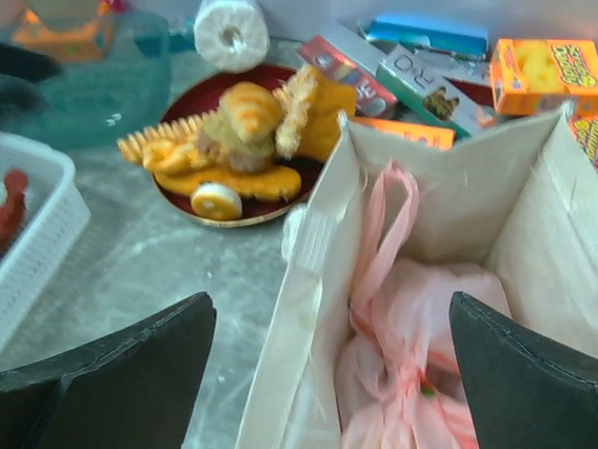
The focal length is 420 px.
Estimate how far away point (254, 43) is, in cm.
64.2
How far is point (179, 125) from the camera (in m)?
0.620
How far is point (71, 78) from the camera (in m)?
0.744
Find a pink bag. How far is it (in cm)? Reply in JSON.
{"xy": [405, 412], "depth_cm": 28.2}
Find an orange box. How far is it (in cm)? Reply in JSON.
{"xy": [542, 74], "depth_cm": 55.0}
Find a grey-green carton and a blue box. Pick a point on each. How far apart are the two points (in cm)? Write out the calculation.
Grey-green carton: at (421, 85), depth ≈ 58.5 cm
Blue box: at (426, 32), depth ≈ 64.3 cm
Gap in the image plane ≈ 11.0 cm
Depth gap = 64.3 - 58.5 = 5.8 cm
Straight-line distance = √(gap in the image plane² + depth gap²) = √(11.0² + 5.8²) = 12.4 cm
